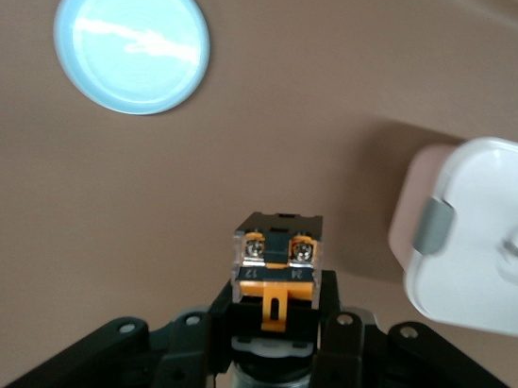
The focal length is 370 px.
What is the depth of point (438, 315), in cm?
45.8
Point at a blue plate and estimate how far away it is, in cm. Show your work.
Position in the image: (133, 38)
Edge pixels: (55, 39), (208, 39)
Size in the image = 208 - 55 = 153 px
True size: about 19.1 cm
Depth = focal length * true size / size in the image = 370 * 19.1 / 153 = 46.2 cm
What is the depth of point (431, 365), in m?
0.094
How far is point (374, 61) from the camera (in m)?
0.537
